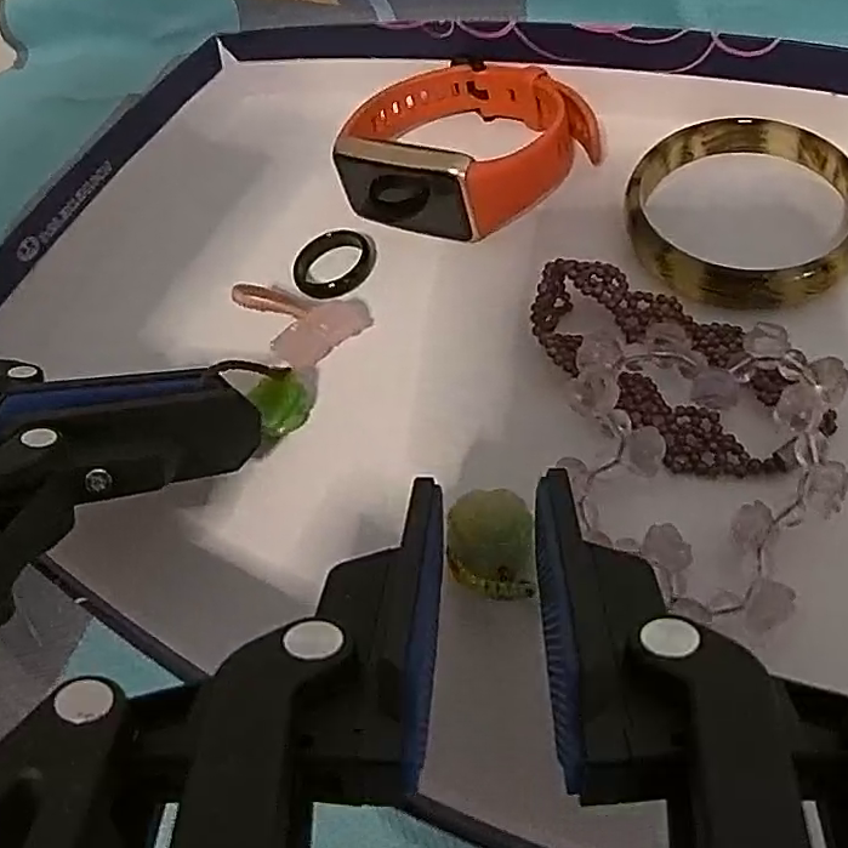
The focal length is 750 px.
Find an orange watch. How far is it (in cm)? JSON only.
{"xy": [434, 192], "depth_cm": 18.3}
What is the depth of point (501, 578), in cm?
12.7
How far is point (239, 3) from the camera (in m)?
0.35
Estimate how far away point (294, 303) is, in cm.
18.9
